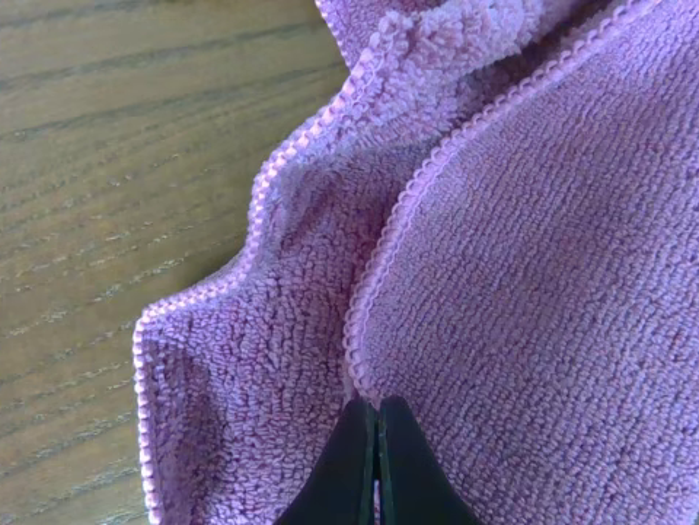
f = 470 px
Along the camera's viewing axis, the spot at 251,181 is 13.0 centimeters out.
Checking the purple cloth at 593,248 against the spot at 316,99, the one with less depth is the purple cloth at 593,248.
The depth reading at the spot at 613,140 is 10.5 centimeters.
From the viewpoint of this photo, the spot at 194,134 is 13.3 centimeters away.
